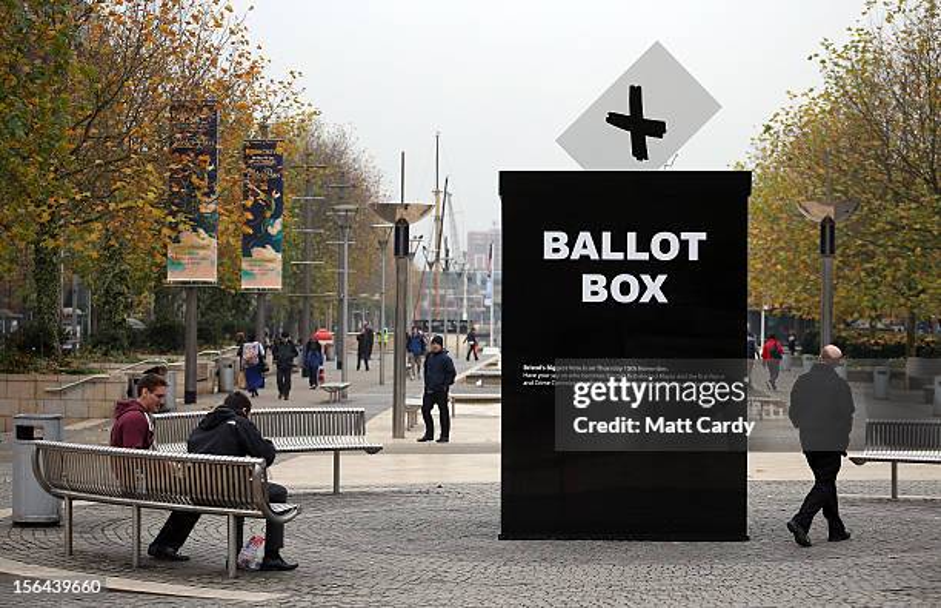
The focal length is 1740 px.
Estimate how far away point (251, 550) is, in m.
12.88
